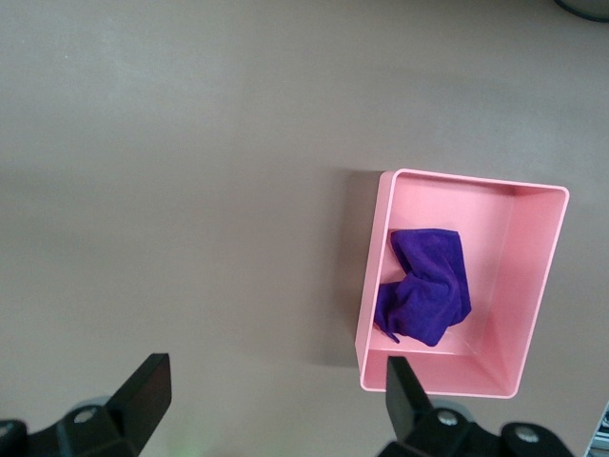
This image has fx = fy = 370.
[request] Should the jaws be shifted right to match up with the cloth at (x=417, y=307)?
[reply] Yes.
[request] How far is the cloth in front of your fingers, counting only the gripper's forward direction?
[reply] About 0.388 m.
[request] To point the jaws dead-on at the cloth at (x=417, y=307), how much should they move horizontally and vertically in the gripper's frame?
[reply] Right by 0.184 m; down by 0.104 m.
